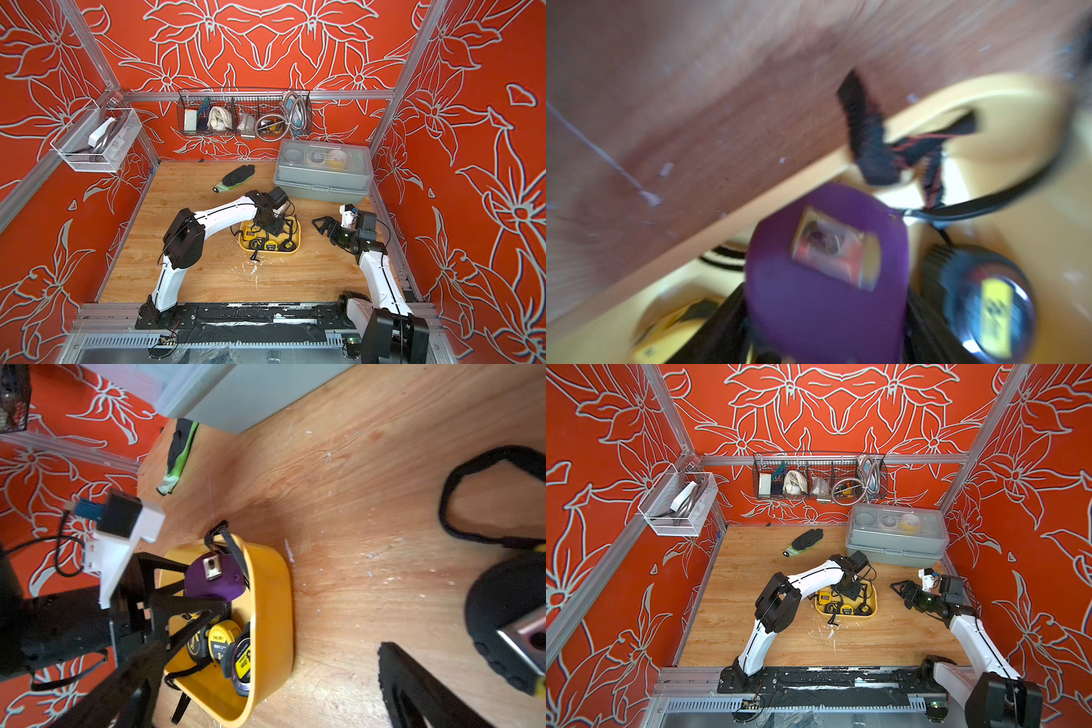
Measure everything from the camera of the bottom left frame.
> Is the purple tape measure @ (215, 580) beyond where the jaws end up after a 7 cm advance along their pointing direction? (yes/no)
Yes
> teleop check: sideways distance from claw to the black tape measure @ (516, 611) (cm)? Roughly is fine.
11 cm to the right or so.
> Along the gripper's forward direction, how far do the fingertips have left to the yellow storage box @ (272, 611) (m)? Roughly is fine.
Roughly 0.09 m.
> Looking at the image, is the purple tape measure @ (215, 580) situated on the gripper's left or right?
Hmm, left.
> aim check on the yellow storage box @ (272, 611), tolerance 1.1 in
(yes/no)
No
